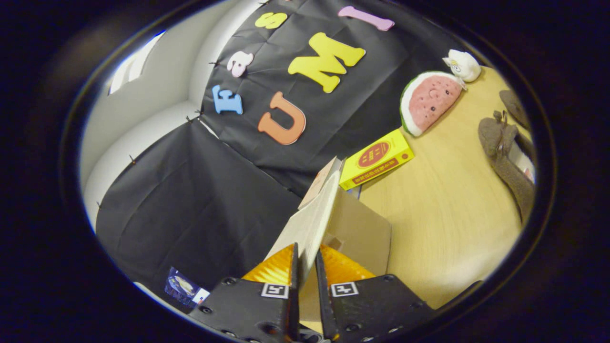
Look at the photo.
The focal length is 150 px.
Looking through the camera, the yellow packet at x=376, y=159 is about 45.2 cm away.
Of the black cloth wall at x=200, y=200 and the surface at x=299, y=201, the one with the larger depth is the surface at x=299, y=201.
The surface at x=249, y=257 sits 81.8 cm from the camera.
